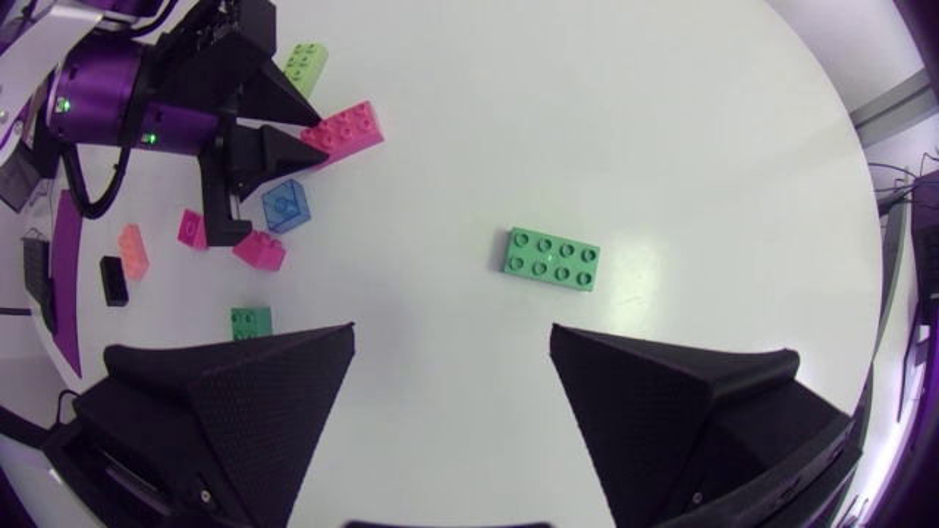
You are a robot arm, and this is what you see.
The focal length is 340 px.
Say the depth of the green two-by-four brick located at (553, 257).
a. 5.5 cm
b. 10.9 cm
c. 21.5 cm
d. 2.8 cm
c. 21.5 cm

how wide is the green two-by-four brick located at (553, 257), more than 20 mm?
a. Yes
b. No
a. Yes

